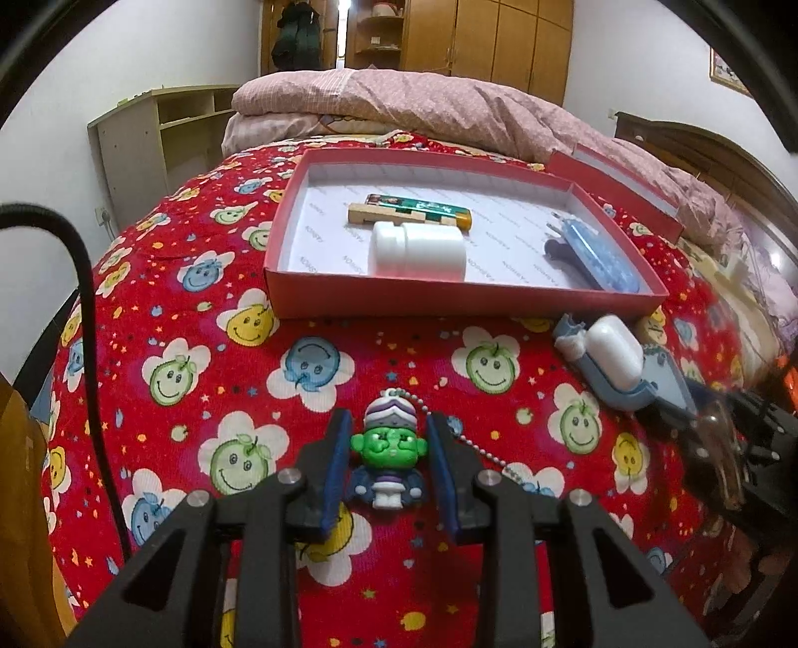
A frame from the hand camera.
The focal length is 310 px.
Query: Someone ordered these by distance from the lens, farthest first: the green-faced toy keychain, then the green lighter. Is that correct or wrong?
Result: Wrong.
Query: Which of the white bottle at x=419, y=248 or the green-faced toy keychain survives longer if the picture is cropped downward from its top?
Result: The green-faced toy keychain.
